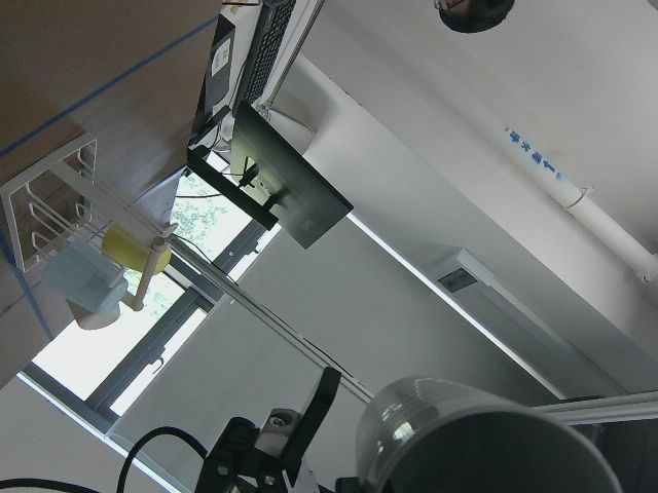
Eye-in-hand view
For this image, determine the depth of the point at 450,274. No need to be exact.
272 centimeters

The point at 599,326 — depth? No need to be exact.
249 centimeters

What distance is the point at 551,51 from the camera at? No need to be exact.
235 centimeters

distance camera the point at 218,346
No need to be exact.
247 centimeters

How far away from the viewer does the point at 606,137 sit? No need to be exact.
250 centimeters

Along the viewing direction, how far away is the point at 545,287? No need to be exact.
250 centimeters

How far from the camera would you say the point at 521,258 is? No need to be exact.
245 centimeters

